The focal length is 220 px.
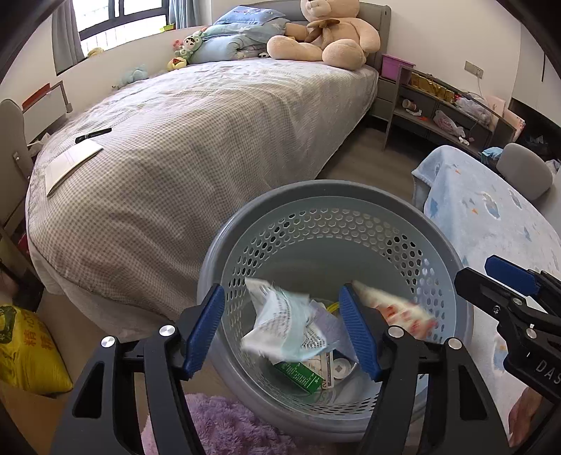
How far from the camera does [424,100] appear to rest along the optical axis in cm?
100.6

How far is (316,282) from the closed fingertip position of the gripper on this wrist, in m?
0.234

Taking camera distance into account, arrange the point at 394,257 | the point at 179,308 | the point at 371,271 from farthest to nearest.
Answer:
the point at 179,308 → the point at 371,271 → the point at 394,257

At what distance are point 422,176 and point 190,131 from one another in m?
0.610

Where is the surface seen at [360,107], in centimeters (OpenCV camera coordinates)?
(44.1, -73.6, 98.3)

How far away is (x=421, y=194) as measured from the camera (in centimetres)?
58.3

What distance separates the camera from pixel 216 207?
39.2cm

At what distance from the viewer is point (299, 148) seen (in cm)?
58.6

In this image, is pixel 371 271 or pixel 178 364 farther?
pixel 371 271

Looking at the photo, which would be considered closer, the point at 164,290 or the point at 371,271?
the point at 371,271

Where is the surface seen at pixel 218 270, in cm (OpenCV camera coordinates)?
(-5.4, 2.7, 17.9)

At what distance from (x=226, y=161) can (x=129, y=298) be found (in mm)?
300

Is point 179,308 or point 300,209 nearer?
point 300,209

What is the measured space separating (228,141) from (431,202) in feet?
1.437

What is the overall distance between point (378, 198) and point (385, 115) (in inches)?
56.94

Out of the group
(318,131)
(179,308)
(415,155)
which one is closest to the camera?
(179,308)

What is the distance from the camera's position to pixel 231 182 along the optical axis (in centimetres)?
40.3

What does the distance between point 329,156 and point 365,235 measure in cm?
69.3

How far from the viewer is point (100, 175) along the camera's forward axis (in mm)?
207

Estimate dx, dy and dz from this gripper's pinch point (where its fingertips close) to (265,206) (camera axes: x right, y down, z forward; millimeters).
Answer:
(-17, -70, 97)

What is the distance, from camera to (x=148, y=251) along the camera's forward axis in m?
0.290

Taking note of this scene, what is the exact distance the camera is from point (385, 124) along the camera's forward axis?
1.352m

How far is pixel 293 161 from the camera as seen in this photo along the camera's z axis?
60.2 cm

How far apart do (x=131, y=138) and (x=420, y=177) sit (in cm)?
71.5

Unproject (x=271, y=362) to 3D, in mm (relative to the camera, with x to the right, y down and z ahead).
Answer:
(-15, 182, 281)

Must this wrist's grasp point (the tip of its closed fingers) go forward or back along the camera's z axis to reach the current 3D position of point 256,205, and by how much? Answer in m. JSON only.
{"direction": "forward", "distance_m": 0.087}

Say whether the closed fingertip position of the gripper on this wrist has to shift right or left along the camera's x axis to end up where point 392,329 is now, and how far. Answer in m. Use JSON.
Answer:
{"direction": "right", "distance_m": 0.045}
